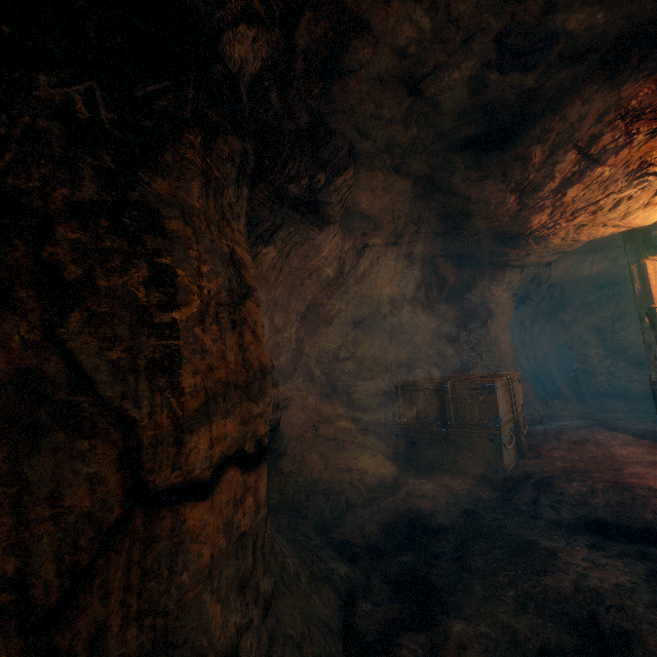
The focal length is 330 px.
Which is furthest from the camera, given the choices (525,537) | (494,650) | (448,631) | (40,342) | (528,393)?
(528,393)

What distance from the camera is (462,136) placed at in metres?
4.38

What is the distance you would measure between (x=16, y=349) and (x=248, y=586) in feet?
6.05

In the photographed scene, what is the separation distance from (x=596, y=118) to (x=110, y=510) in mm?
6115

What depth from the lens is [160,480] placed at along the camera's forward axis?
5.09 ft

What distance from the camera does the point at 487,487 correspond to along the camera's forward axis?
5.58 metres

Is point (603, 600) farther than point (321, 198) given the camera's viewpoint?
No

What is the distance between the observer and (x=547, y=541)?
12.4 feet

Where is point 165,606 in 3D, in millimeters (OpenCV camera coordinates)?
(-761, 1299, 1536)

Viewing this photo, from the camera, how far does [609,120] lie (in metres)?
4.14

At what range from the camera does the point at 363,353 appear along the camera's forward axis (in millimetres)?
9516

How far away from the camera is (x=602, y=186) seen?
5266 millimetres

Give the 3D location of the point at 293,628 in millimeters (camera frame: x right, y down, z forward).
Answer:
(-248, 2107, 2305)

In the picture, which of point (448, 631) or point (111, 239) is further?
point (448, 631)

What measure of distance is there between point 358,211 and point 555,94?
10.8 feet

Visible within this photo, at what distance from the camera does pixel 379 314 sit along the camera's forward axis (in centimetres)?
1048

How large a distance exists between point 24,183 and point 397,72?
342 cm

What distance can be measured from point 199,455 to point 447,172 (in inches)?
204

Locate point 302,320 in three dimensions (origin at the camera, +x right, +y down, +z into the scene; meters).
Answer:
(-0.62, -0.18, 7.75)

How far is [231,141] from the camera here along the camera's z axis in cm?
237

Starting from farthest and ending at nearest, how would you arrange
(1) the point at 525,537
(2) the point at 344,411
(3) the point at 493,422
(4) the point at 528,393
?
(4) the point at 528,393 → (2) the point at 344,411 → (3) the point at 493,422 → (1) the point at 525,537

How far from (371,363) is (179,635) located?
27.5ft

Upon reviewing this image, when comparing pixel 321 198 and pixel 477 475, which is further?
pixel 477 475
